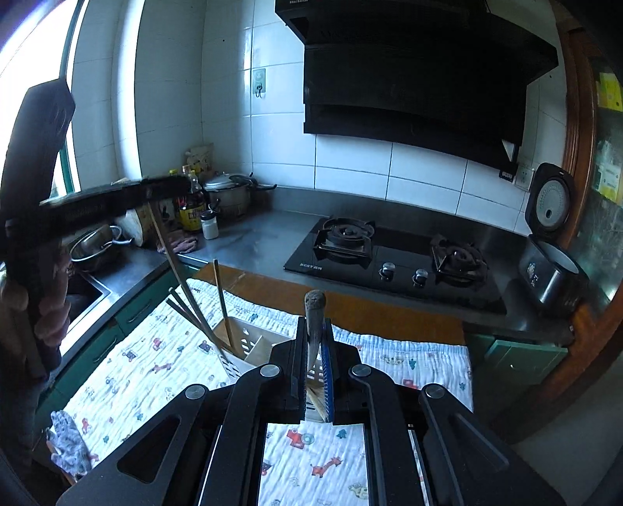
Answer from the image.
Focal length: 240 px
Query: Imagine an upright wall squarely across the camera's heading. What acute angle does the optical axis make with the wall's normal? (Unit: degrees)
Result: 30 degrees
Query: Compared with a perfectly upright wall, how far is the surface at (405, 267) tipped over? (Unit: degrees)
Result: 88 degrees
